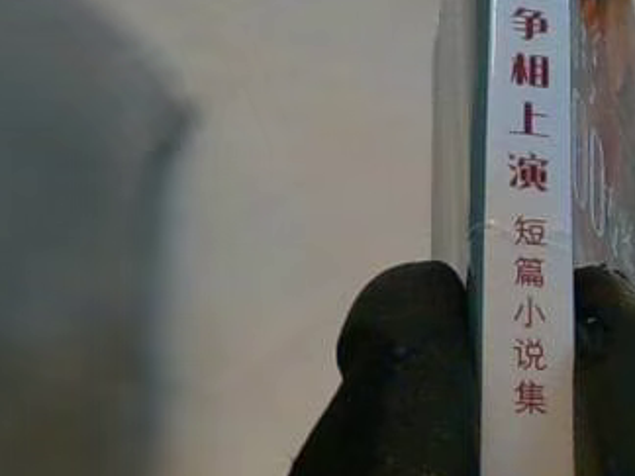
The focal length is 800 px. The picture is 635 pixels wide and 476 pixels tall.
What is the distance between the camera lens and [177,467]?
32.5 cm

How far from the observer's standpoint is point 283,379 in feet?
1.148

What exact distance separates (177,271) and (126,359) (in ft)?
0.222

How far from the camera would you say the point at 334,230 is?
42.5 cm

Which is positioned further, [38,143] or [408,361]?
[38,143]

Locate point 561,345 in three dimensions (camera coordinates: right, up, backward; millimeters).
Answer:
(24, -10, -75)

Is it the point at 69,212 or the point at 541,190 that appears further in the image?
the point at 69,212

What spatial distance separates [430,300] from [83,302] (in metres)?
0.268

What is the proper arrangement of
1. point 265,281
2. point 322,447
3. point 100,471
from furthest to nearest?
point 265,281
point 100,471
point 322,447

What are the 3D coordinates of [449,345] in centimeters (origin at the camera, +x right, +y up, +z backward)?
(1.3, -1.0, -7.4)

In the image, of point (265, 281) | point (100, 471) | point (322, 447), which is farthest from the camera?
point (265, 281)

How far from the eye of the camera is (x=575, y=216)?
0.266ft

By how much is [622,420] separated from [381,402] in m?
0.020

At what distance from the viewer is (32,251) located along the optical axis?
0.305 meters

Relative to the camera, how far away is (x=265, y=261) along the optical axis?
41.2cm

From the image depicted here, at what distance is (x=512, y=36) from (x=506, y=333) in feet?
0.112

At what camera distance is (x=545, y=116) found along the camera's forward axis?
0.274 feet

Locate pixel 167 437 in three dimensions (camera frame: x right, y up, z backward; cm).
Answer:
(-5.9, -8.1, -33.6)

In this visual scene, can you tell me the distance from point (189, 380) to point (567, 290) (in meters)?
0.296

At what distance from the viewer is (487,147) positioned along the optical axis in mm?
82

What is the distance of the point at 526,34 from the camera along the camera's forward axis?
8.7 cm

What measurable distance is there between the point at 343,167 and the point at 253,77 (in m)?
0.135
